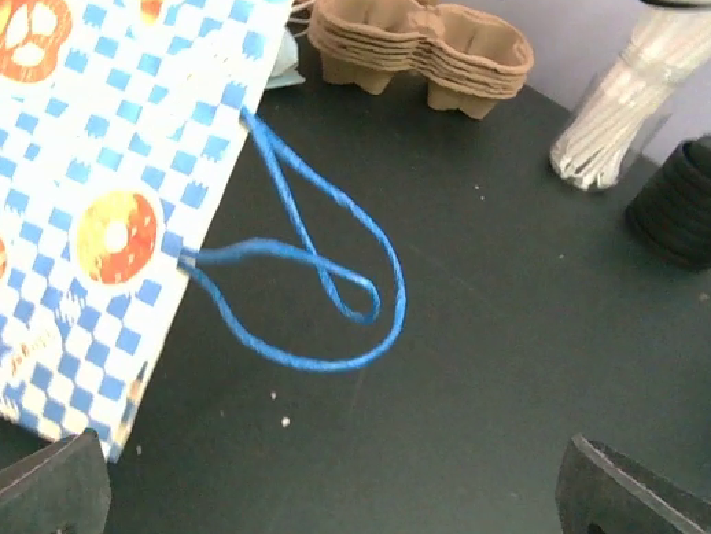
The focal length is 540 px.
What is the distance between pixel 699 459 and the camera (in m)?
0.356

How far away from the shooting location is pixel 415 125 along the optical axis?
1.734 ft

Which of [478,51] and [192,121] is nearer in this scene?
[192,121]

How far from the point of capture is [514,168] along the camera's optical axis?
52.3 centimetres

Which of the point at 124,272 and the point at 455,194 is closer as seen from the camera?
the point at 124,272

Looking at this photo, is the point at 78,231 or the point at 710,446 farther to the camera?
the point at 710,446

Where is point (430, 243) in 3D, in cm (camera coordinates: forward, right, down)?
(42.7, 5.8, -1.8)

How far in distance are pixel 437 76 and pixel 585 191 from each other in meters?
0.180

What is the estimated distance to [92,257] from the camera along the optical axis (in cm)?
23.8

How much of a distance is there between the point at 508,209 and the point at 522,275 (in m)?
0.075

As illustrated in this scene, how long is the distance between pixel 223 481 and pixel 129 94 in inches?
7.72

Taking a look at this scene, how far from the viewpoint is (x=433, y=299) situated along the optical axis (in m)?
0.389

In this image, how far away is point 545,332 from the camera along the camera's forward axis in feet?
1.295

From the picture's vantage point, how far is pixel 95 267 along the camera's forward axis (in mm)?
238

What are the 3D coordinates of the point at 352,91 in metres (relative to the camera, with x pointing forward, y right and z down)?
(0.543, -0.004, -0.176)

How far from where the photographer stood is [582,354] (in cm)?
39.0

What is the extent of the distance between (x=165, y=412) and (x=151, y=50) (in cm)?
18.5

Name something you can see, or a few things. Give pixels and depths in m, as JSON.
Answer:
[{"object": "blue-checked paper bag", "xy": [41, 183], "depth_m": 0.243}]
